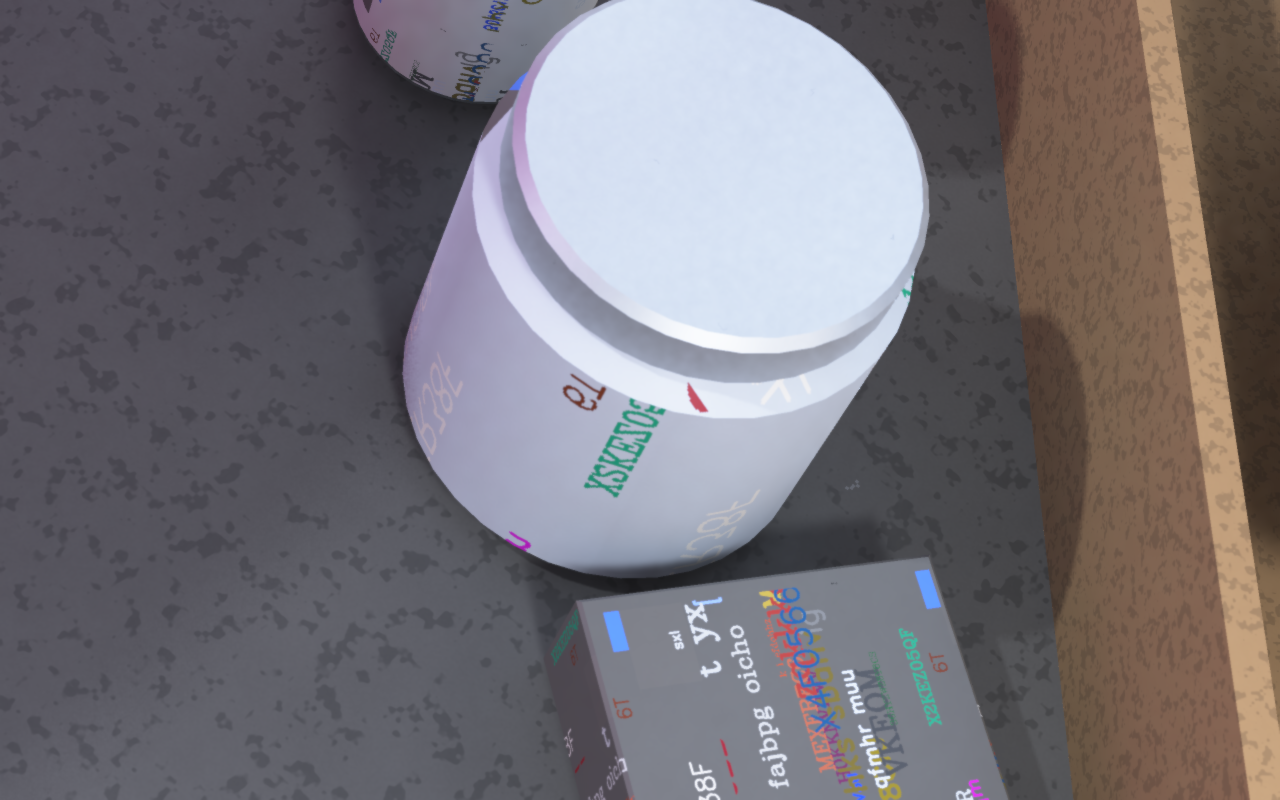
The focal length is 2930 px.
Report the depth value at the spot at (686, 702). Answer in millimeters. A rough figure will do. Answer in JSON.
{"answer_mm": 560}
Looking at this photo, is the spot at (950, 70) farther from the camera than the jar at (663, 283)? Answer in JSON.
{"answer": true}
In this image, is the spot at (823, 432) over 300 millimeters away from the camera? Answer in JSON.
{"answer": true}
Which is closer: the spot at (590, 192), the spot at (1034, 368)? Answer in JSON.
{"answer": "spot at (590, 192)"}
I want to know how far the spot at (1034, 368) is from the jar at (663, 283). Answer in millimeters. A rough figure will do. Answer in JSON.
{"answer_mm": 151}
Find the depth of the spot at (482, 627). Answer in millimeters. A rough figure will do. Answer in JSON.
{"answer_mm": 589}
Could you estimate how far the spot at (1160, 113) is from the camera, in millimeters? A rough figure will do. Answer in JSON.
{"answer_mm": 603}
